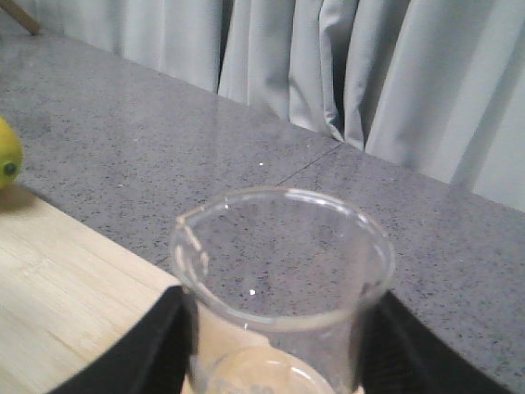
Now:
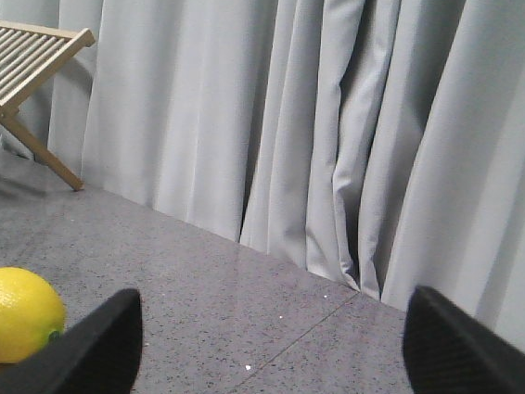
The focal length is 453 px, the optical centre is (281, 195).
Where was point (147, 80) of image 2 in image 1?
out of view
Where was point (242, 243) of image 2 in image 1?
[220, 94]
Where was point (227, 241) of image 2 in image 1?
[204, 91]
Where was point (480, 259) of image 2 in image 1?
[471, 105]
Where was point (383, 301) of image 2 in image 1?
[367, 151]
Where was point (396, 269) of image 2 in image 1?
[383, 118]
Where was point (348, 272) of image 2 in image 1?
[332, 122]
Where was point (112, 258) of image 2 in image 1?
[78, 103]
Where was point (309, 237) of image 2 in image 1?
[292, 87]
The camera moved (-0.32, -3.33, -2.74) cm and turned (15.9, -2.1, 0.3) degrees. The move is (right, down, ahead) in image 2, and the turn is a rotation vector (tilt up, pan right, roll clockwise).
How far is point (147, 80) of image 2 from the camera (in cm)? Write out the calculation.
Match in image 1: out of view, so can't triangulate
Depth ≈ 74.9 cm
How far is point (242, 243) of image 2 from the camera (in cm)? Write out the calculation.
Match in image 1: (220, 94)
Lens distortion: small
Corrected for the turn = (220, 94) rotated by (-15.9, 2.1, -0.3) degrees = (238, 222)
Parallax in y = 222 − 243 = -21 px
Pixels from centre = 222 − 195 = 27 px
Depth = (focal length × move down − pixels from centre × move ahead) ÷ parallax = (453 × (-3.33) − 27 × (-2.74)) ÷ (-21) = (-1508.49 − (-73.98)) ÷ (-21) = -1434.51 ÷ (-21) = 68.3 cm
